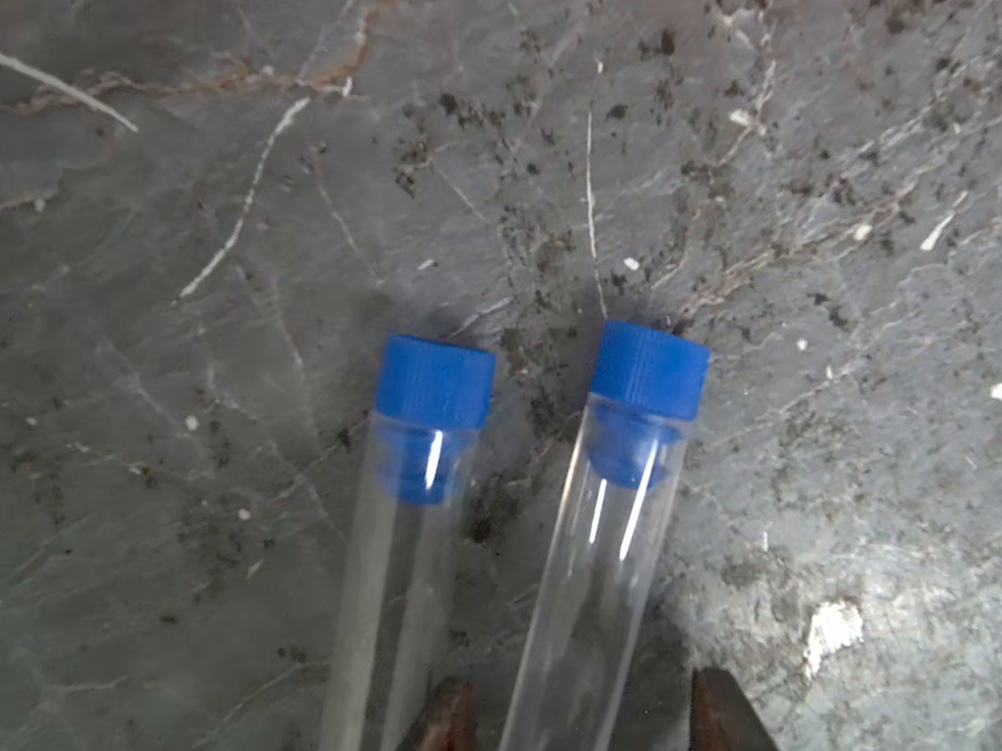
The camera sees the blue stopper @ (x=654, y=368) at a depth of 9.3 cm.
The longest measurement of the blue stopper @ (x=654, y=368) is around 1.6 cm.
